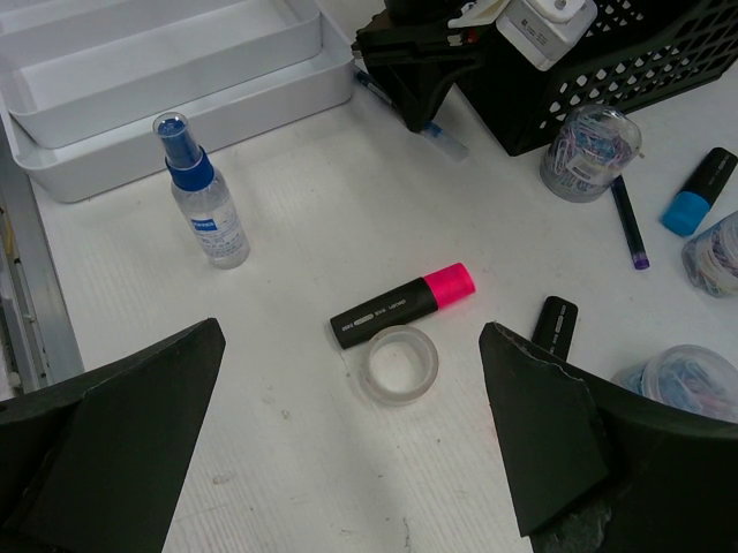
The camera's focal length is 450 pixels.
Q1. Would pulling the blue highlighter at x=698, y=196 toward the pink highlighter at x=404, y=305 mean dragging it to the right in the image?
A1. No.

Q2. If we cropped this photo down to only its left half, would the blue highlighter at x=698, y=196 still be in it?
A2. No.

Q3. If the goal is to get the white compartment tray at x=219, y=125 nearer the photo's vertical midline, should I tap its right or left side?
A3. Left.

